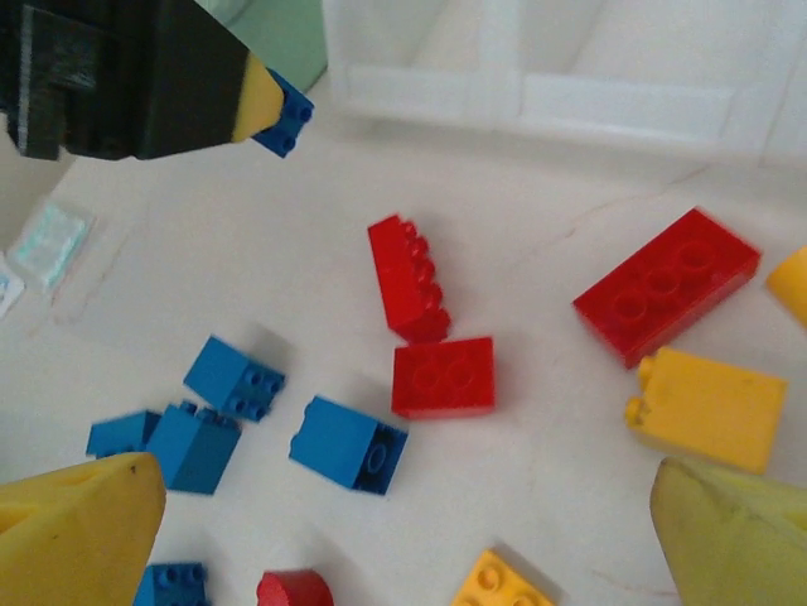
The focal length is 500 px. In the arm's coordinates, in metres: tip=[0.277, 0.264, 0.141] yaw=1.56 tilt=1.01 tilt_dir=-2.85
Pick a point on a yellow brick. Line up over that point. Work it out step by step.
Yellow brick: pixel (708, 409)
Going straight down, the gripper lands at: (541, 521)
Error right in the image ≈ 0.065 m
Error up in the image ≈ 0.032 m
Image right, in the arm's axes = (cos(yaw), sin(yaw)) = (cos(1.56), sin(1.56)) = (0.011, 1.000)
Image up, in the arm's axes = (-sin(yaw), cos(yaw)) = (-1.000, 0.011)
Move = error right * image right + error up * image up = 0.065 * (0.011, 1.000) + 0.032 * (-1.000, 0.011) = (-0.031, 0.065) m
Target = tip + move = (0.277, 0.264) + (-0.031, 0.065) = (0.246, 0.329) m
Length of the move = sqrt((-0.031)^2 + 0.065^2) = 0.072 m
Lined up before moving (within 0.02 m)? 0.072 >= 0.02, so no
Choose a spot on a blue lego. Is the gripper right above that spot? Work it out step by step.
Blue lego: pixel (341, 442)
Going straight down, the gripper lands at: (541, 521)
Error right in the image ≈ -0.078 m
Error up in the image ≈ 0.032 m
Image right, in the arm's axes = (cos(yaw), sin(yaw)) = (cos(1.56), sin(1.56)) = (0.011, 1.000)
Image up, in the arm's axes = (-sin(yaw), cos(yaw)) = (-1.000, 0.011)
Move = error right * image right + error up * image up = -0.078 * (0.011, 1.000) + 0.032 * (-1.000, 0.011) = (-0.033, -0.078) m
Target = tip + move = (0.277, 0.264) + (-0.033, -0.078) = (0.244, 0.186) m
Length of the move = sqrt((-0.033)^2 + (-0.078)^2) = 0.085 m
Lined up (within 0.02 m)? 0.085 >= 0.02, so no
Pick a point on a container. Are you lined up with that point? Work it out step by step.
Container: pixel (665, 89)
Going straight down, the gripper lands at: (541, 521)
Error right in the image ≈ 0.079 m
Error up in the image ≈ 0.162 m
Image right, in the arm's axes = (cos(yaw), sin(yaw)) = (cos(1.56), sin(1.56)) = (0.011, 1.000)
Image up, in the arm's axes = (-sin(yaw), cos(yaw)) = (-1.000, 0.011)
Move = error right * image right + error up * image up = 0.079 * (0.011, 1.000) + 0.162 * (-1.000, 0.011) = (-0.161, 0.081) m
Target = tip + move = (0.277, 0.264) + (-0.161, 0.081) = (0.116, 0.345) m
Length of the move = sqrt((-0.161)^2 + 0.081^2) = 0.180 m
Lined up (within 0.02 m)? 0.180 >= 0.02, so no
